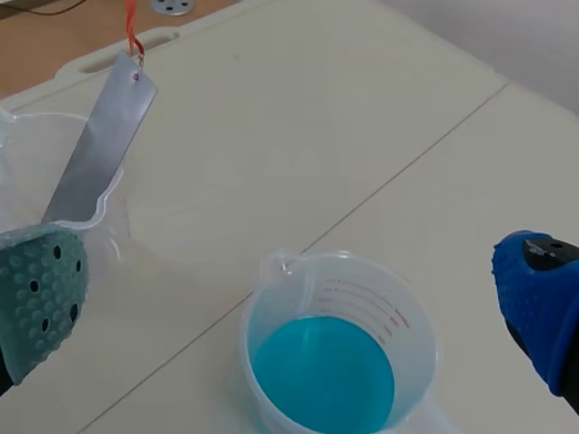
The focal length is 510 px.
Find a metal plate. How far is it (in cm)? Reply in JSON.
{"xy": [167, 5], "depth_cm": 88.0}
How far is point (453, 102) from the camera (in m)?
0.474
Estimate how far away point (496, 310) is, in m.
0.343
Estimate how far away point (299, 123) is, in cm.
43.1
